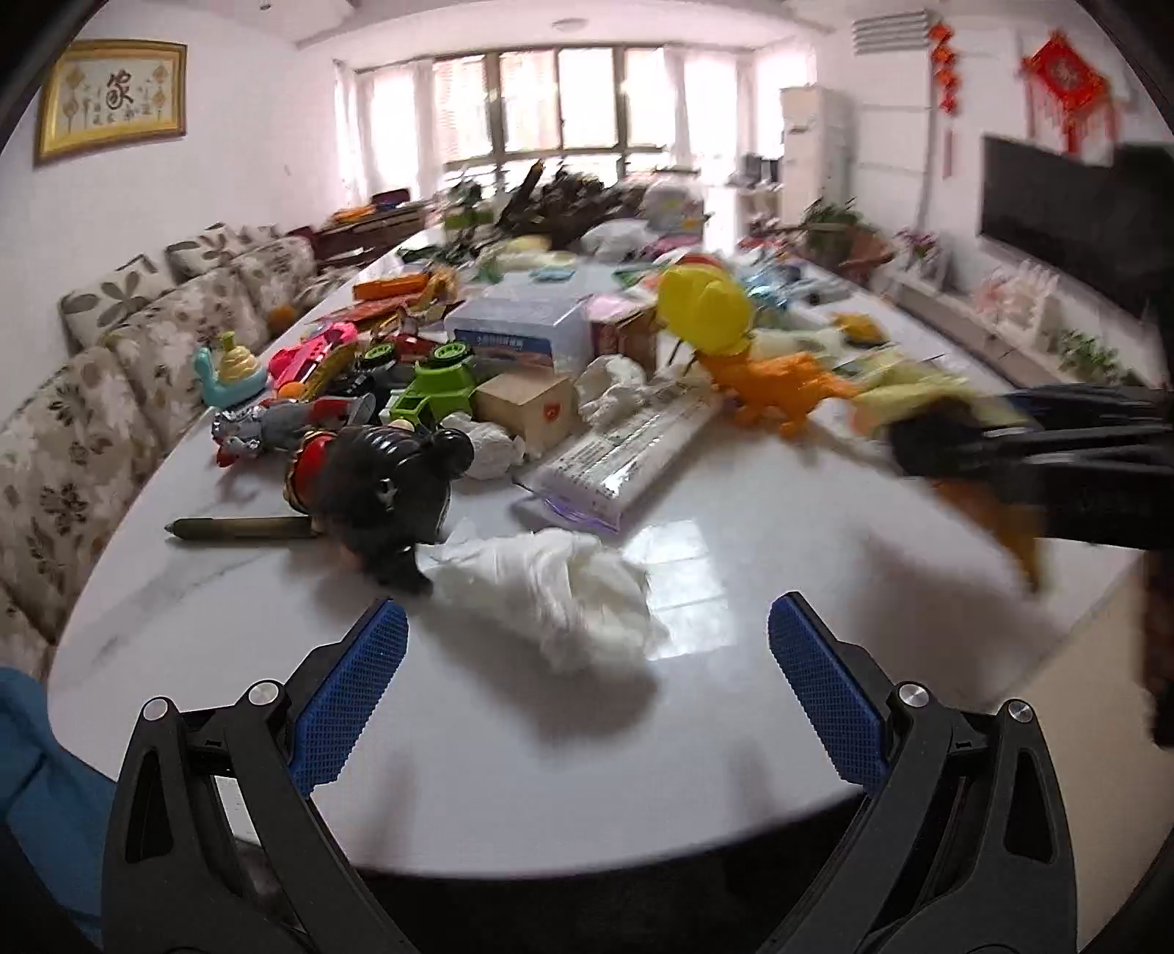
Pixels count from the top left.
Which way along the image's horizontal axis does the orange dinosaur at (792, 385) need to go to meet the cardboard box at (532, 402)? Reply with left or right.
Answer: Left.
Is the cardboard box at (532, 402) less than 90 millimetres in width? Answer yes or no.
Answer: Yes.
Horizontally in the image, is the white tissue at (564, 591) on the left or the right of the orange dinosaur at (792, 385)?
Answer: Left.
